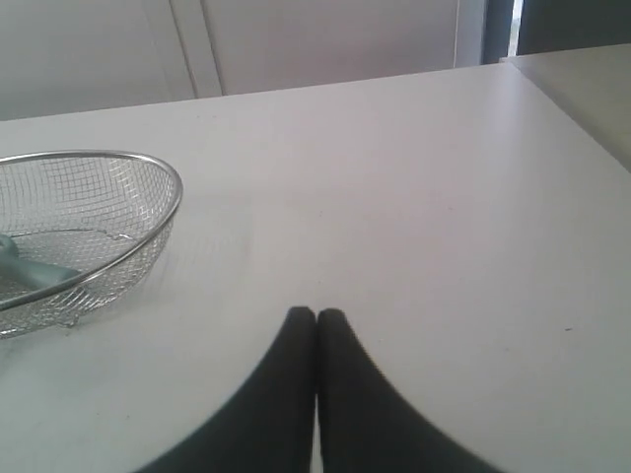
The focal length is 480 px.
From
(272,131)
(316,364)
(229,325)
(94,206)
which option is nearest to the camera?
(316,364)

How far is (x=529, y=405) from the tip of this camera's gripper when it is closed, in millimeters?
201

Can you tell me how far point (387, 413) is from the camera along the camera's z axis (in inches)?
2.91

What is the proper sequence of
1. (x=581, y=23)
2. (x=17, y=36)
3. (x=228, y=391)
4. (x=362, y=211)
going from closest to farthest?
1. (x=228, y=391)
2. (x=362, y=211)
3. (x=581, y=23)
4. (x=17, y=36)

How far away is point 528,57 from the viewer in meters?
0.706

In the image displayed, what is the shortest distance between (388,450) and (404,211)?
37.2 cm

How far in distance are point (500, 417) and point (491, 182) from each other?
0.240 metres

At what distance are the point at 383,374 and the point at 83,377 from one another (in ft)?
0.632

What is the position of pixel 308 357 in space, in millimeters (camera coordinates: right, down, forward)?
(-1, 27, 92)

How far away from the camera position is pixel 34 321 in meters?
0.318

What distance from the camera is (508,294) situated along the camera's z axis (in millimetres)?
336

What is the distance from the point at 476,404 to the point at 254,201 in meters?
0.274

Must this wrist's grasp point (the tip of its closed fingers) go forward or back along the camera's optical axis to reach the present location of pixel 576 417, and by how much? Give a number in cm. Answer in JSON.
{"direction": "forward", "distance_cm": 13.9}

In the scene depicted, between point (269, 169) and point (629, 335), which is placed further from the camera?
point (269, 169)

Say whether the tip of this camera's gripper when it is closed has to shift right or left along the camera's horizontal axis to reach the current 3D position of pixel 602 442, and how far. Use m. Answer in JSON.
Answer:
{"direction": "right", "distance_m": 0.145}

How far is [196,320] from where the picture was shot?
34.8 cm

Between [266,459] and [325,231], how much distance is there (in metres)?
0.358

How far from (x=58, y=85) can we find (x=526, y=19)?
40.40 inches

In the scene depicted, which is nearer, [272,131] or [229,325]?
[229,325]

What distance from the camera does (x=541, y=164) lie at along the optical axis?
465mm

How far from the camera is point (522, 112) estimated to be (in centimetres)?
56.0

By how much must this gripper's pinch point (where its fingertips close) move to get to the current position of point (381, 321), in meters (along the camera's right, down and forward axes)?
(0.045, 0.040, 0.207)

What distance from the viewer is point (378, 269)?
37.0cm

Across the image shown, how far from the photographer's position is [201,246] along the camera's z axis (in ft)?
1.378

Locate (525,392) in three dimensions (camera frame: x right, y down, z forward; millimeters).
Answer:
(117, 99, 274)

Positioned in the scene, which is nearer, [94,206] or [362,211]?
[362,211]

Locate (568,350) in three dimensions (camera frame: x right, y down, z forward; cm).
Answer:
(15.2, 8.1, 29.4)
